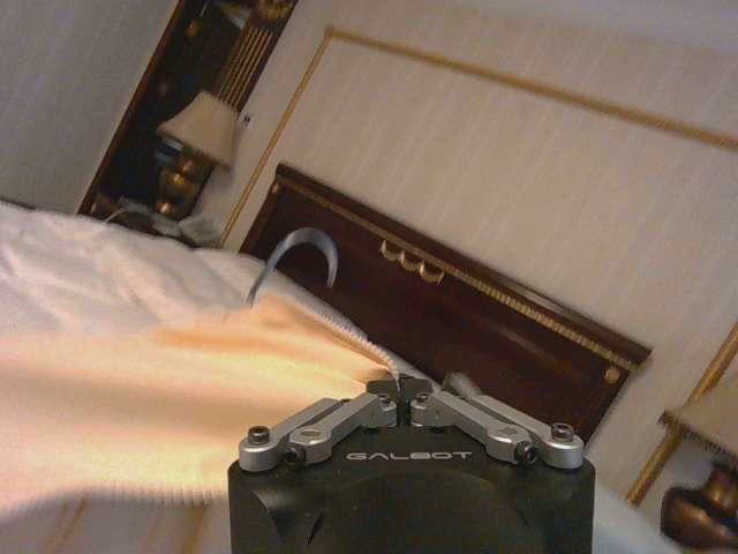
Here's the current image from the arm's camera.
How far away does the point at <492, 38> sit from the point where this was shot?
Options: 57 feet | 7 feet | 28 feet | 14 feet
-> 7 feet
Give an estimate of the distance between the point at <703, 417> and the point at <213, 102>.
Options: 9 feet | 17 feet
-> 9 feet
How far from the camera would you say the point at <31, 75> is?
Options: 17 feet | 10 feet
-> 10 feet
